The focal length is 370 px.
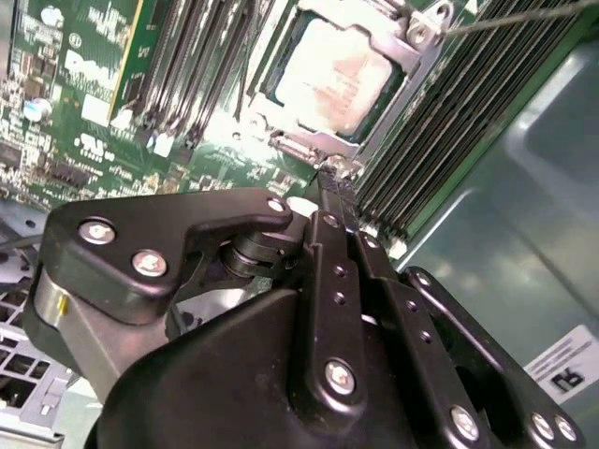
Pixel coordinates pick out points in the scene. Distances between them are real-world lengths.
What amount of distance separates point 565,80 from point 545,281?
0.100 meters

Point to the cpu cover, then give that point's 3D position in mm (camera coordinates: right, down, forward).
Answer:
(404, 70), at (48, -69, 167)

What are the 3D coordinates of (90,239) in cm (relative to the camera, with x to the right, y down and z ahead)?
(-3.8, 0.3, 6.8)

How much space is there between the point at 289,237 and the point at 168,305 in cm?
5.0

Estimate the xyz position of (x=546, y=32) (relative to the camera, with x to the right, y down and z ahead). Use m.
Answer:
(0.110, -0.084, 0.163)

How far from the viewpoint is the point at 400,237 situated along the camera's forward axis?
21.0 cm

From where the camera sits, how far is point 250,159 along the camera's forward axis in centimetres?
19.7

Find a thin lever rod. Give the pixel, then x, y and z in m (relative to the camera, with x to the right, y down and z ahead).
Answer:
[524,14], at (0.098, -0.090, 0.159)

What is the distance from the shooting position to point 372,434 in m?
0.064

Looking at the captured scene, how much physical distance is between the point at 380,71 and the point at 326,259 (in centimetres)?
10.9

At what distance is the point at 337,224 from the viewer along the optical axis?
127mm

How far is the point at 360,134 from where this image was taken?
185 mm

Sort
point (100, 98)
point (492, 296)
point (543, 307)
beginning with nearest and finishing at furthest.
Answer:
point (543, 307) → point (492, 296) → point (100, 98)

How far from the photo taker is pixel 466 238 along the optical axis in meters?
0.186

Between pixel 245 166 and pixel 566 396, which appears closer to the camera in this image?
pixel 566 396

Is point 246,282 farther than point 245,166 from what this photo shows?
No

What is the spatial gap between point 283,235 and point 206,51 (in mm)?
101

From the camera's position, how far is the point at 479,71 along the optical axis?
0.172 metres

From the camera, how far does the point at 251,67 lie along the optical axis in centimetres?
17.0
